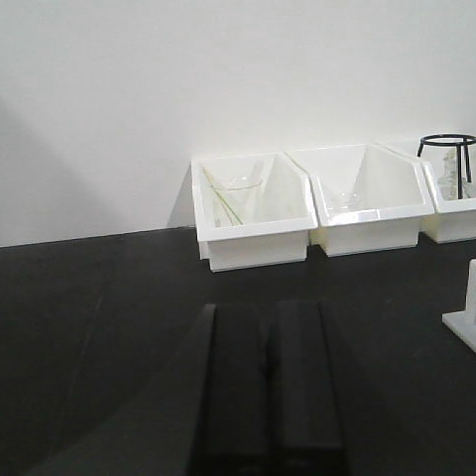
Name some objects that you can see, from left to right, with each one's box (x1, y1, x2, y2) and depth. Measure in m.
1. white plastic bin: [191, 154, 317, 271]; 0.743 m
2. clear plastic beaker: [212, 176, 263, 226]; 0.713 m
3. white plastic bin: [288, 145, 433, 256]; 0.826 m

